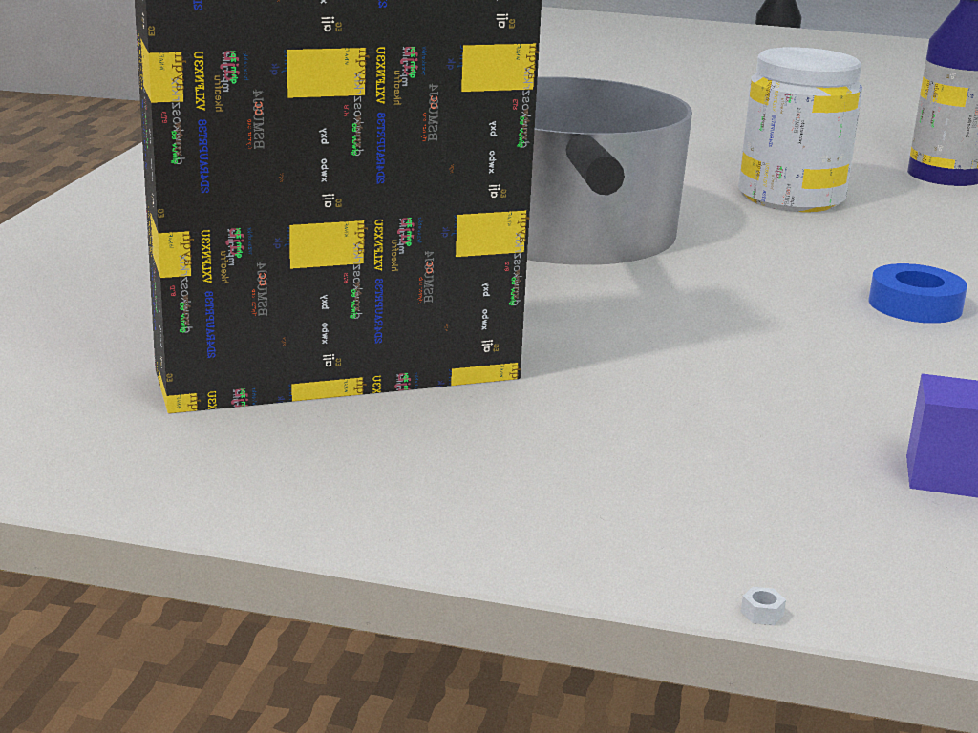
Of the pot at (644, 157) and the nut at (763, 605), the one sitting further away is the pot.
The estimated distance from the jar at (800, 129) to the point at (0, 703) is one hundred twenty-four centimetres.
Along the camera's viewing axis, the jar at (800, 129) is one hundred twelve centimetres out.
